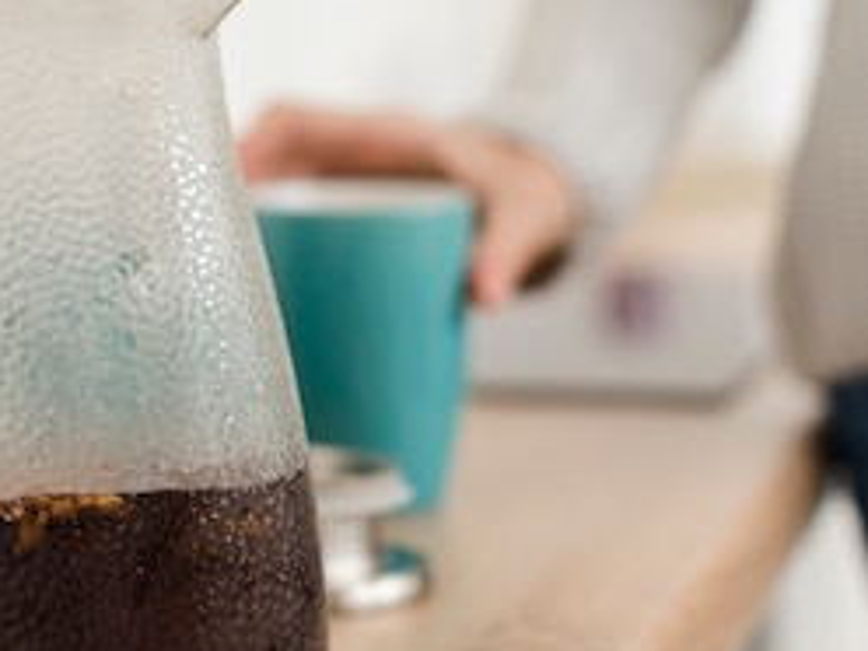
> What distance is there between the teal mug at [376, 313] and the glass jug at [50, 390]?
31.6cm.
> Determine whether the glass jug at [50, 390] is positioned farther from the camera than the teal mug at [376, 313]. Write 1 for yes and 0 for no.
0
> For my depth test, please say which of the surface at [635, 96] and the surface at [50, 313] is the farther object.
The surface at [635, 96].
